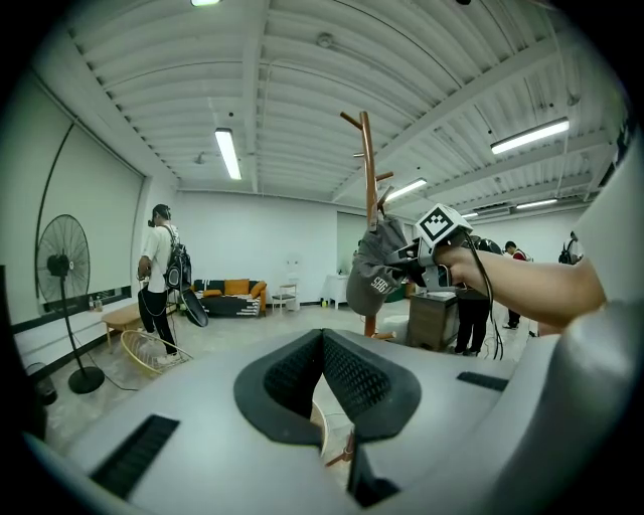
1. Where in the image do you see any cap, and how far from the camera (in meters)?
(x=374, y=278), 0.34 m
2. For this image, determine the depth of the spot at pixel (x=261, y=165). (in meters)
2.79
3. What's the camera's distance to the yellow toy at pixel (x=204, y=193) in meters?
Can't see any yellow toy
